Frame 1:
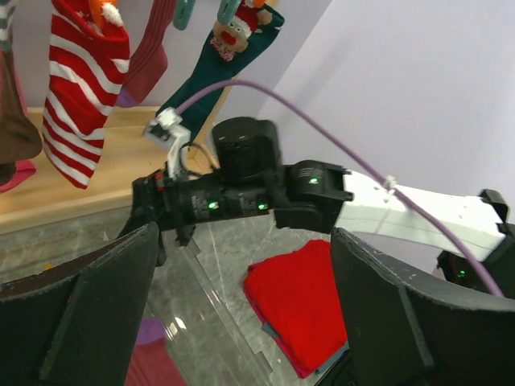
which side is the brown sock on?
left

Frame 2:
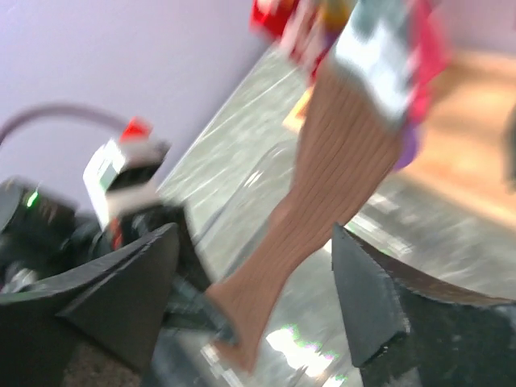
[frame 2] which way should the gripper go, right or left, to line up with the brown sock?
right

